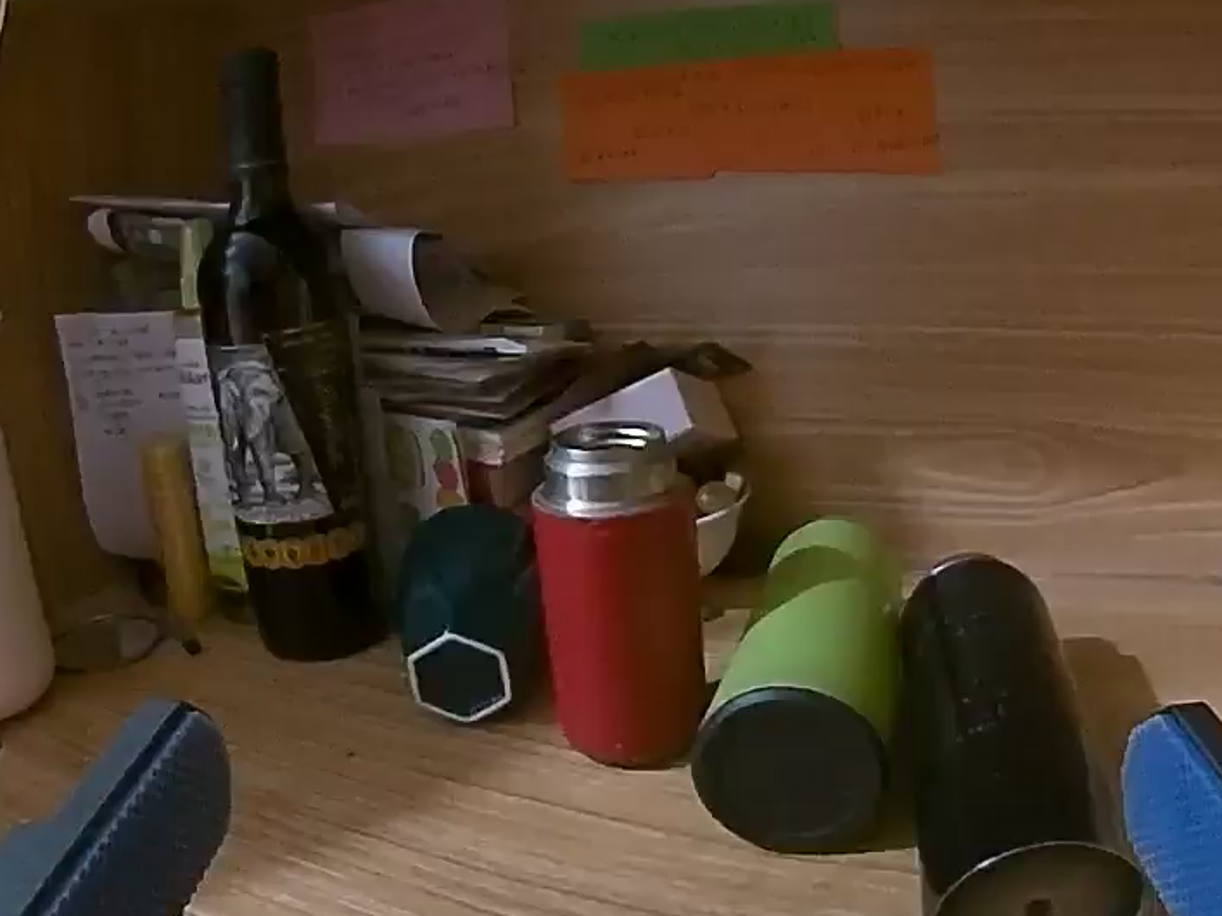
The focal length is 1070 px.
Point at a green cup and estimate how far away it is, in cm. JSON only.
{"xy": [792, 754], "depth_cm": 33.4}
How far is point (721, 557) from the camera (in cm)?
54.8
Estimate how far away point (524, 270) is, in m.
0.622
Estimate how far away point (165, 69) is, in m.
0.609
